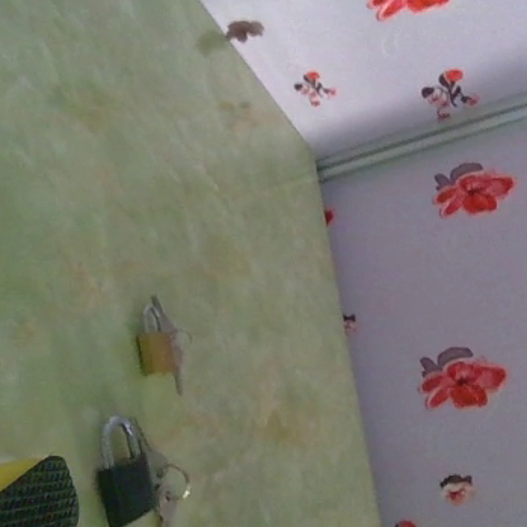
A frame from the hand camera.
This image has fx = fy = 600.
Suppose the gripper grabbed at its current spot and missed the black padlock; from the camera's view, was the miss to the right or left of the black padlock?
A. right
B. left
A
If the next step is backing off from the black padlock, which way, left or right in the camera image, should the gripper head?
A. right
B. left
A
If this photo were flipped top-to-bottom, on which side would the thin silver key at pixel column 166, row 506 appear, right or left?
A. left
B. right
A
